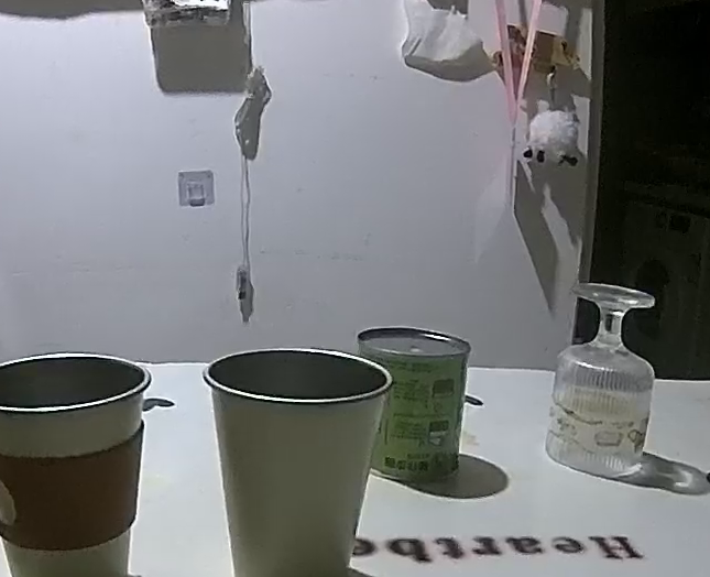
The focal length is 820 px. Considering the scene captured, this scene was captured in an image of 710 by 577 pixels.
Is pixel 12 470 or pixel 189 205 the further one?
pixel 189 205

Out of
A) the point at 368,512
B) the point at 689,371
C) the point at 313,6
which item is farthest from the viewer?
the point at 689,371

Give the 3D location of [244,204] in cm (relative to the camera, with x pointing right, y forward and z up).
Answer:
(-16.9, 129.1, 13.5)

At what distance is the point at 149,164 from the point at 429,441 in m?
0.891

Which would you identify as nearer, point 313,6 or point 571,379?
point 571,379

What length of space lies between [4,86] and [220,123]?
1.135 feet

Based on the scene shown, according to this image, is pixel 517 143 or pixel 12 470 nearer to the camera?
pixel 12 470

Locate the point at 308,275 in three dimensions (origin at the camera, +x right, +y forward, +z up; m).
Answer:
(-0.073, 1.322, 0.021)

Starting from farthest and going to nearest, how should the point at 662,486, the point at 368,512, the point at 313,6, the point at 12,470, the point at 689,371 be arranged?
1. the point at 689,371
2. the point at 313,6
3. the point at 662,486
4. the point at 368,512
5. the point at 12,470

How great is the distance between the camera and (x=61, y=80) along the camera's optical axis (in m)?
1.210

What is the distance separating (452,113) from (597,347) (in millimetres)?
819

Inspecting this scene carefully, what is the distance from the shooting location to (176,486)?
46.8cm

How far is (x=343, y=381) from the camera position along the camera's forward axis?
385 millimetres

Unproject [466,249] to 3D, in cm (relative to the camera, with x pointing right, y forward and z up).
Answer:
(18.2, 135.0, 6.8)

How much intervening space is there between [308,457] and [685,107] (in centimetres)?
313.9

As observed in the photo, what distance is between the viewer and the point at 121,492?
327mm

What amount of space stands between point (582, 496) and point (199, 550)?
0.246 meters

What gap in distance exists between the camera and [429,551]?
1.345 feet

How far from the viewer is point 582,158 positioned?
53.00 inches

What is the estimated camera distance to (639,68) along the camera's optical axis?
3354mm

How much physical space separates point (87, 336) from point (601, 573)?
105.1cm

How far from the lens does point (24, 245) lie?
124.6 cm

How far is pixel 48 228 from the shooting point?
4.096 feet
